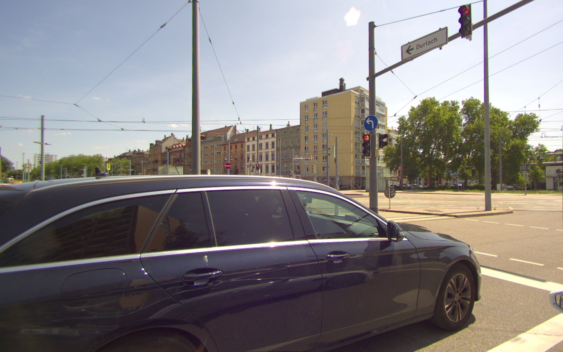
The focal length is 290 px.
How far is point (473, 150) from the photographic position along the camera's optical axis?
6025 cm

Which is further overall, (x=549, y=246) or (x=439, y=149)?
(x=439, y=149)

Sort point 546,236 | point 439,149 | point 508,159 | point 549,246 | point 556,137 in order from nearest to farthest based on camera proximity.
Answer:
1. point 549,246
2. point 546,236
3. point 556,137
4. point 508,159
5. point 439,149

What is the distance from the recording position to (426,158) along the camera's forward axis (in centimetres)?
6305

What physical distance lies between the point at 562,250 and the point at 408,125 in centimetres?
7163

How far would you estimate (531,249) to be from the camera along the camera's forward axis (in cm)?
640

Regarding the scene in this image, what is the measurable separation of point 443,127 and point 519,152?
18358 mm

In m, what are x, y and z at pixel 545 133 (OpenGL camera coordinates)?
(22.48, 3.64, -24.80)

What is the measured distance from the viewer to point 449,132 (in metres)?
58.7

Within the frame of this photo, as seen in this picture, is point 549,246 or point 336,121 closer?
point 549,246

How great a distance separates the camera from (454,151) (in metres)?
60.9

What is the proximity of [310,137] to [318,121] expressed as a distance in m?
4.56

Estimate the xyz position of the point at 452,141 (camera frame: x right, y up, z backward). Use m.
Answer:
(35.23, 7.29, -60.43)

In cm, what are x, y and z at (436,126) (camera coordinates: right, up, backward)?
(3137, 1011, -5923)

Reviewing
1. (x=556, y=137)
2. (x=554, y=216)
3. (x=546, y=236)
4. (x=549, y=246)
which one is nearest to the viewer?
(x=549, y=246)

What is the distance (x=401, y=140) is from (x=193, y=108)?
215ft

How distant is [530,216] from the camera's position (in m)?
12.1

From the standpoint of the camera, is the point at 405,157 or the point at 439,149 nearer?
the point at 405,157

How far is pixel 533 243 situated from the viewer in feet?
22.5

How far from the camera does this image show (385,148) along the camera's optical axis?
220 ft

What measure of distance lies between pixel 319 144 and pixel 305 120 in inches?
324

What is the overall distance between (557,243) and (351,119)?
64442 millimetres

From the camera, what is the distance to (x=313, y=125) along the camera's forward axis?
248 feet
